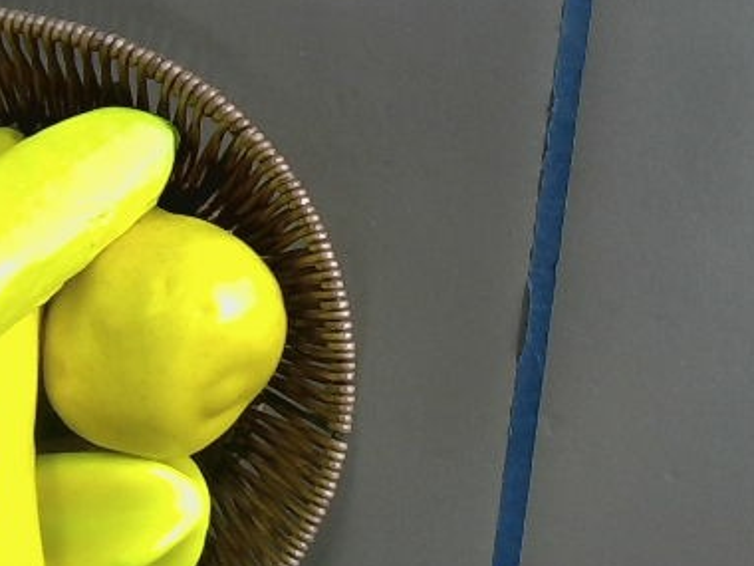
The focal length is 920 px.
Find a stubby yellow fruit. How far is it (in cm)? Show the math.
Position in the image: (161, 330)
Edges: (73, 430), (253, 251)
Size in the image = √((253 - 73)² + (430 - 251)²) = 254 px
Actual size ≈ 7.7 cm
Depth = focal length · actual size / size in the image = 920 · 7.7 / 254 = 27.9 cm
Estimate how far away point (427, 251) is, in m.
0.342
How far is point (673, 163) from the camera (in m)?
0.337
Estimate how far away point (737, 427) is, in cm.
34.4
